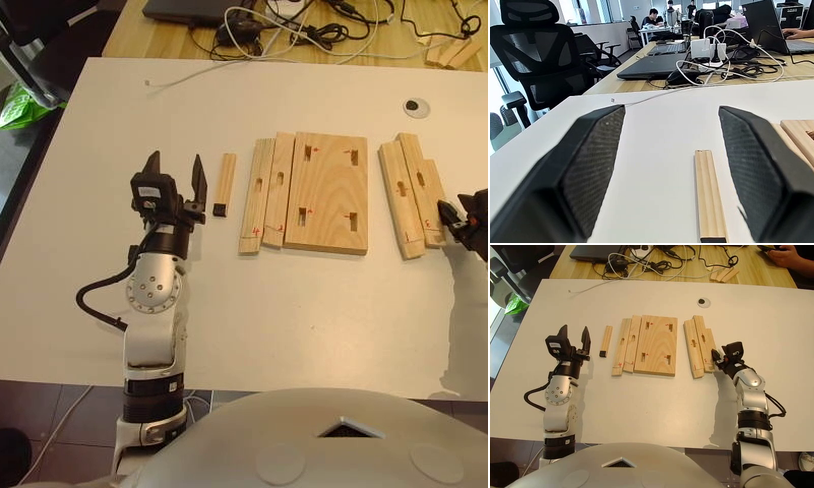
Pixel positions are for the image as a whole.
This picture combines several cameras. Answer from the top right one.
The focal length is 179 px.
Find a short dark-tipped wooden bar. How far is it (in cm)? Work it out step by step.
Position in the image: (709, 195)
Edges: (696, 197), (719, 195)
Span in pixels = √((719 − 696)² + (197 − 195)²) = 23 px
Actual span ≈ 2.4 cm
Depth = focal length × actual span / span in pixels = 179 × 2.4 / 23 = 18.7 cm
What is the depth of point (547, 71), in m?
1.21
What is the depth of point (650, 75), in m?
0.63
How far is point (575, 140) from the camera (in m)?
0.06
